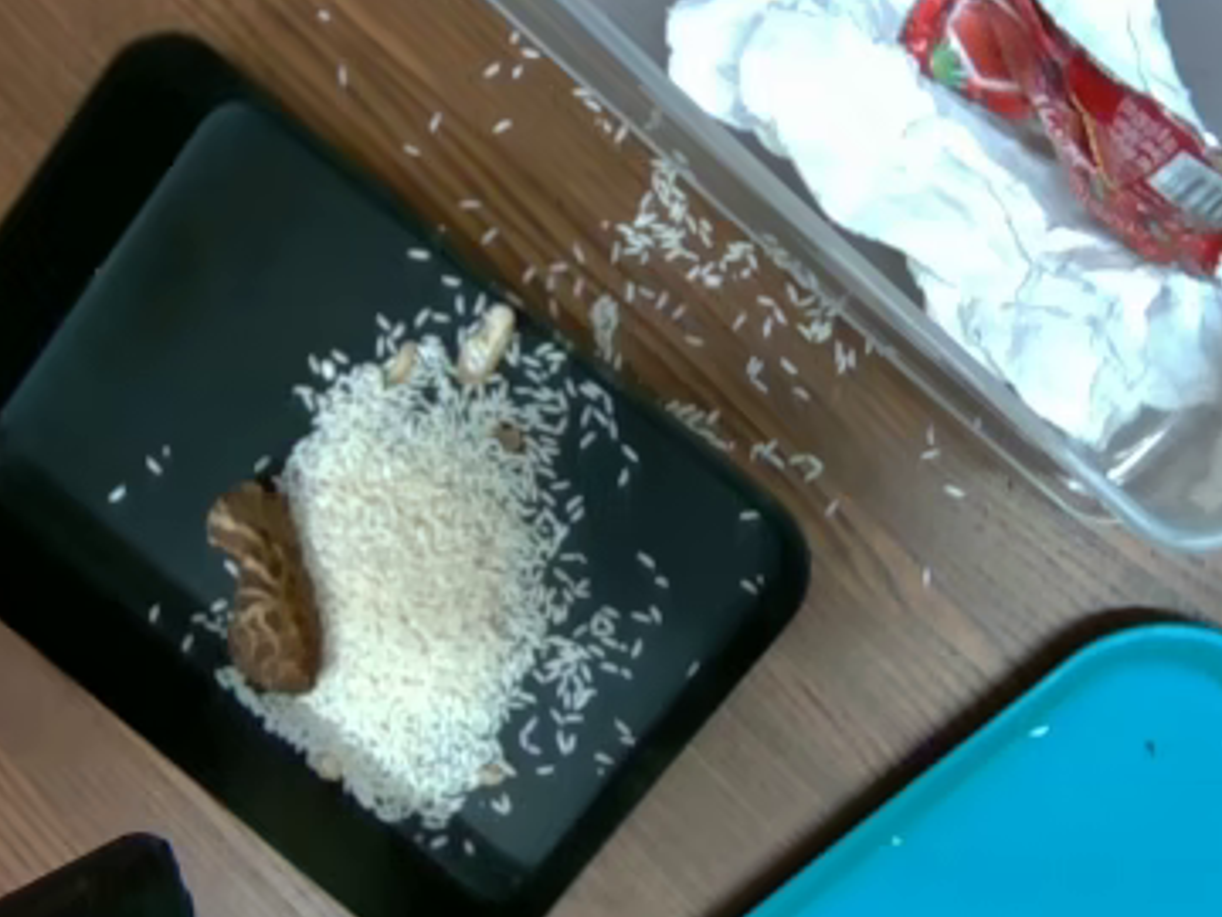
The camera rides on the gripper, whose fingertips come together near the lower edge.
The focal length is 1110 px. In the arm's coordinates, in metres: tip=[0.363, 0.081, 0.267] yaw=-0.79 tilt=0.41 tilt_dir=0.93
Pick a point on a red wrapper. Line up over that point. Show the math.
Red wrapper: at (1172, 195)
Where the gripper would land: (774, 577)
Error right in the image ≈ 0.108 m
Error up in the image ≈ 0.111 m
Image right, in the arm's axes = (cos(yaw), sin(yaw)) = (cos(-0.79), sin(-0.79)) = (0.704, -0.710)
Image up, in the arm's axes = (-sin(yaw), cos(yaw)) = (0.710, 0.704)
Move = error right · image right + error up · image up = 0.108 · (0.704, -0.710) + 0.111 · (0.710, 0.704) = (0.155, 0.001) m
New position = tip + move = (0.363, 0.081) + (0.155, 0.001) = (0.518, 0.082) m
Distance to move = √(0.155² + 0.001²) = 0.155 m
Lined up before moving (within 0.02 m)? 0.155 ≥ 0.02, so no
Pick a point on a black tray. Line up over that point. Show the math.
Black tray: at (198, 263)
Where the gripper would land: (774, 577)
Error right in the image ≈ -0.197 m
Error up in the image ≈ 0.104 m
Image right, in the arm's axes = (cos(yaw), sin(yaw)) = (cos(-0.79), sin(-0.79)) = (0.704, -0.710)
Image up, in the arm's axes = (-sin(yaw), cos(yaw)) = (0.710, 0.704)
Move = error right · image right + error up · image up = -0.197 · (0.704, -0.710) + 0.104 · (0.710, 0.704) = (-0.065, 0.213) m
New position = tip + move = (0.363, 0.081) + (-0.065, 0.213) = (0.298, 0.294) m
Distance to move = √((-0.065)² + 0.213²) = 0.223 m
Lined up before moving (within 0.02 m)? 0.223 ≥ 0.02, so no
